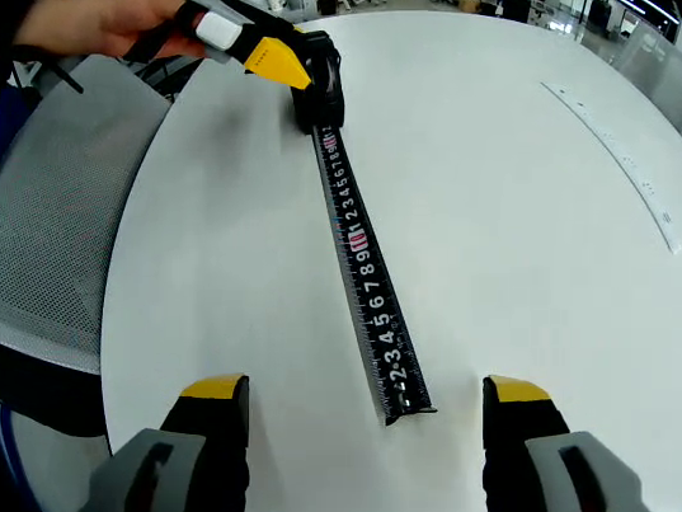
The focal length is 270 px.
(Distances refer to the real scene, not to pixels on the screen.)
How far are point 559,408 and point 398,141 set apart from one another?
9.26 inches

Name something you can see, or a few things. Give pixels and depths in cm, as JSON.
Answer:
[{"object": "tape-measure blade", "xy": [360, 248], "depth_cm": 15.7}, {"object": "case", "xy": [325, 84], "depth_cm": 19.1}]

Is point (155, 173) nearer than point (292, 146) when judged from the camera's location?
No

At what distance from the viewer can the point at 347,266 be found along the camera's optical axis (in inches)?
6.14

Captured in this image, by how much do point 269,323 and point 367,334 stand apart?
6.1cm

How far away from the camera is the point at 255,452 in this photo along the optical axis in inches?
4.84

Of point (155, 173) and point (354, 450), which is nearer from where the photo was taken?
point (354, 450)

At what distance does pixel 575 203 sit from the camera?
0.162 m

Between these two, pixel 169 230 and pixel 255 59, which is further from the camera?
pixel 169 230

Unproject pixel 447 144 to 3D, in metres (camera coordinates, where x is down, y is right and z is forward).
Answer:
(-0.096, 0.090, 0.203)

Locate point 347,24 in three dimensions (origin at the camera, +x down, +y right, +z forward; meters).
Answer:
(-0.472, 0.004, 0.402)

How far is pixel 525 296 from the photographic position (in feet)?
0.460

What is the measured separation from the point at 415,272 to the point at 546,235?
0.107 meters

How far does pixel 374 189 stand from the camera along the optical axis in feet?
0.623

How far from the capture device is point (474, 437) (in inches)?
4.37

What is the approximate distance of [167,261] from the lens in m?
0.191

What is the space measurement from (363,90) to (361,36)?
22.3 cm

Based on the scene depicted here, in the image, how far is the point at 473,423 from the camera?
11.5 cm
